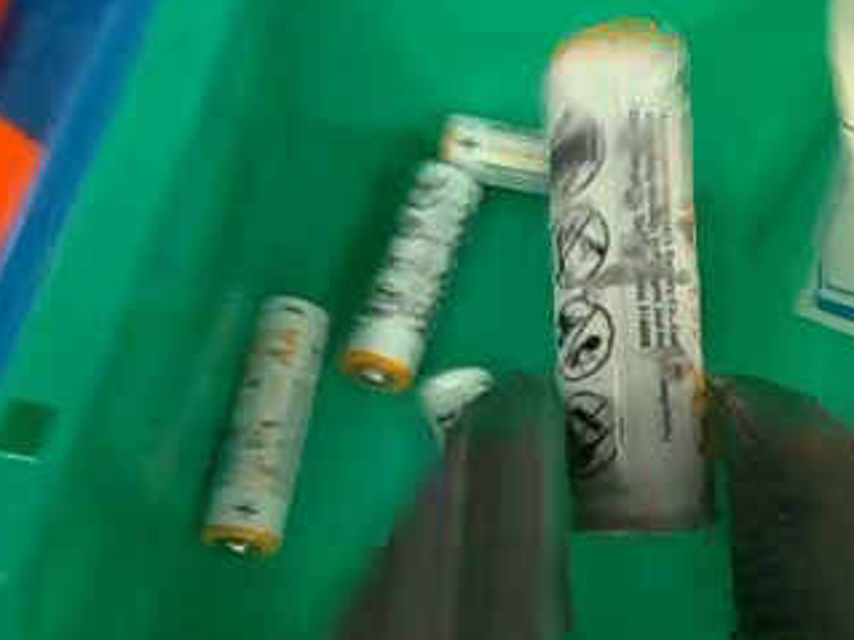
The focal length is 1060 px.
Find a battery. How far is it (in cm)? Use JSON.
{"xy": [622, 293], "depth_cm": 10.5}
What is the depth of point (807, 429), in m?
0.083
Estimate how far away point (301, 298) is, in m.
0.206
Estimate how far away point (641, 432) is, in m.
0.098
